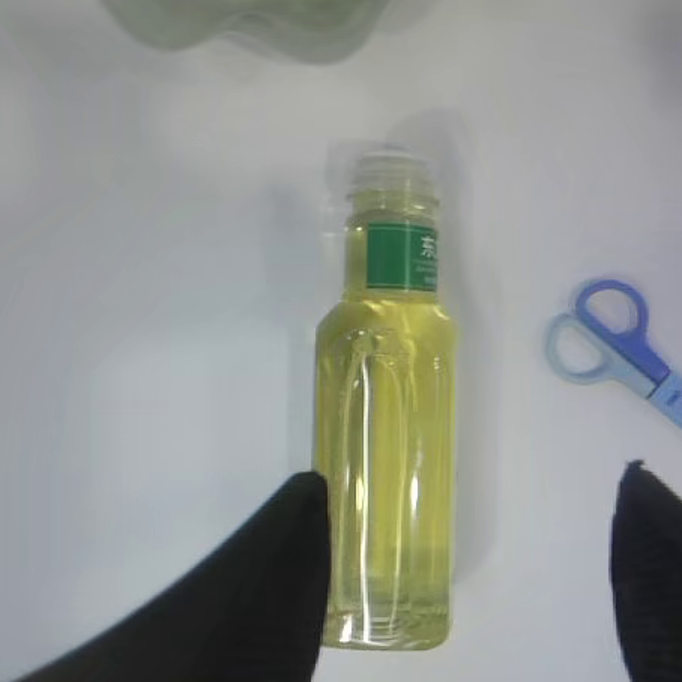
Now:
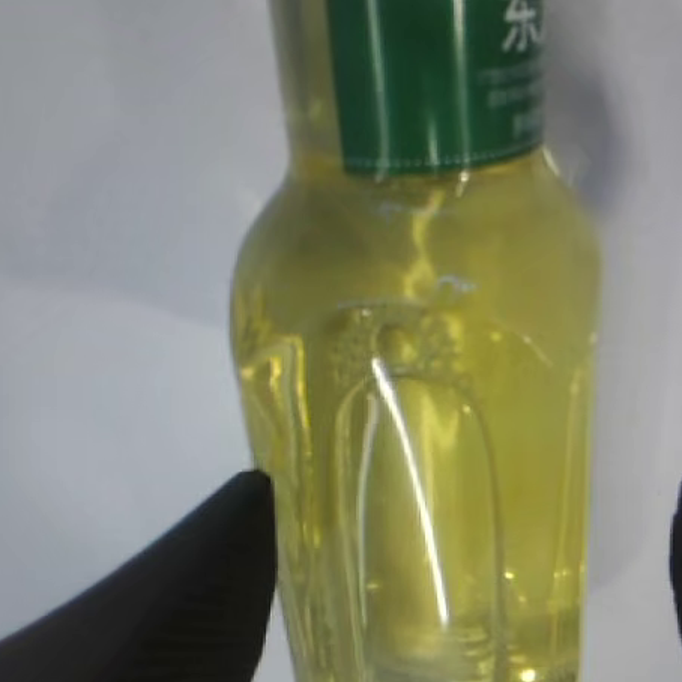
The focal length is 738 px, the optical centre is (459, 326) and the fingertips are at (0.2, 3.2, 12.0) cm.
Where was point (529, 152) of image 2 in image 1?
[430, 290]
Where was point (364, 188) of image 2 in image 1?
[371, 294]
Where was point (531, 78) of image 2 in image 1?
[431, 266]
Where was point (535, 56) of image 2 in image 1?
[433, 260]
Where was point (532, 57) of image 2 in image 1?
[432, 260]
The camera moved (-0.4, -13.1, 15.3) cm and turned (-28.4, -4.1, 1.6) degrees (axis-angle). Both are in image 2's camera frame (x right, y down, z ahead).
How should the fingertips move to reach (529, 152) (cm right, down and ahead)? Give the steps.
Same point in image 1: (430, 290)
Lens distortion: small
With the camera's turn undone = (430, 290) rotated by (28.4, 4.1, -1.6) degrees = (477, -121)
Shift in y = -121 − 152 = -273 px
Pixels from centre = -121 − 326 = -447 px
Depth = (focal length × move down − pixels from centre × move ahead) / shift = (738 × (-13.1) − (-447) × 15.3) / (-273) = (-9667.8 − (-6839.1)) / (-273) = -2828.7 / (-273) = 10.4 cm
Right of the camera = (x − centre x) × depth / focal length = (529 − 459) × 10.4 / 738 = 1.0 cm
Down from the camera = (y − centre y) × depth / focal length = (152 − 326) × 10.4 / 738 = -2.5 cm
From the fingertips = (right, down, depth) − fingertips = (1.0, -2.5, 10.4) − (0.2, 3.2, 12.0) = (0.8, -5.7, -1.6) cm
Is that point where the fingertips would close? no
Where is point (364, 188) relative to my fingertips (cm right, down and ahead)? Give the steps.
Same point in image 1: (371, 294)
Lens distortion: small
With the camera's turn undone = (371, 294) rotated by (28.4, 4.1, -1.6) degrees = (409, -111)
Shift in y = -111 − 188 = -299 px
Pixels from centre = -111 − 326 = -437 px
Depth = (focal length × move down − pixels from centre × move ahead) / shift = (738 × (-13.1) − (-437) × 15.3) / (-299) = (-9667.8 − (-6686.1)) / (-299) = -2981.7 / (-299) = 10.0 cm
Right of the camera = (x − centre x) × depth / focal length = (364 − 459) × 10.0 / 738 = -1.3 cm
Down from the camera = (y − centre y) × depth / focal length = (188 − 326) × 10.0 / 738 = -1.9 cm
From the fingertips = (right, down, depth) − fingertips = (-1.3, -1.9, 10.0) − (0.2, 3.2, 12.0) = (-1.5, -5.1, -2.0) cm
Is that point where the fingertips would close? no
